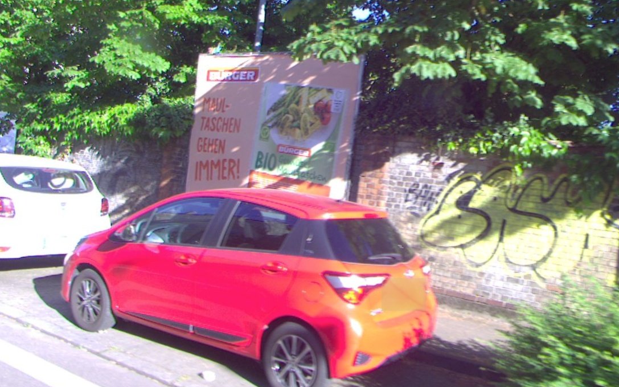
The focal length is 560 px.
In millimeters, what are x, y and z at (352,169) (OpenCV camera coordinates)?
(661, -349, 8506)

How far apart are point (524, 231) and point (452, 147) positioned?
1.44 meters

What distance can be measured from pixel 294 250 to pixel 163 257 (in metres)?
1.40

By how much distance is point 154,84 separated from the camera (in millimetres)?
12328

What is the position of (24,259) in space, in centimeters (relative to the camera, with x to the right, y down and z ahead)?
(-422, 97, 906)

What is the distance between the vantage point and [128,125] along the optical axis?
1170 centimetres

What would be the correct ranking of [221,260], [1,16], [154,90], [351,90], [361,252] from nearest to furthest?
[361,252] → [221,260] → [351,90] → [154,90] → [1,16]

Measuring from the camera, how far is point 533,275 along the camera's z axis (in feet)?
22.0

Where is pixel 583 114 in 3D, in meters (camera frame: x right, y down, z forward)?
(3.44, -0.96, 6.70)

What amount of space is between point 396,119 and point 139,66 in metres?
5.80

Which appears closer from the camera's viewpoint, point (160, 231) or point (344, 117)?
point (160, 231)

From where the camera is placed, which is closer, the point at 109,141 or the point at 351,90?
the point at 351,90

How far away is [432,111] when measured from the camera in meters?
7.82

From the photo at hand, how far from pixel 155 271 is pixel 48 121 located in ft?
31.7

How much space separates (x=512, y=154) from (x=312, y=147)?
328 centimetres

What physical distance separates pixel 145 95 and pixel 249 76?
3.43 metres

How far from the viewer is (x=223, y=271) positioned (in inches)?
186

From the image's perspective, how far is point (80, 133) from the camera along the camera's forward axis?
41.9 ft

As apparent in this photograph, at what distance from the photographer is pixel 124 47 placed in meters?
11.4

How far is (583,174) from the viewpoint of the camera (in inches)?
249

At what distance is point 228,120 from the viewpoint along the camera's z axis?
10260 millimetres

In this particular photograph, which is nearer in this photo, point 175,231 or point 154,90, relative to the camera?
point 175,231

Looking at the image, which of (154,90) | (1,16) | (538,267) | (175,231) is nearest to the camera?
(175,231)
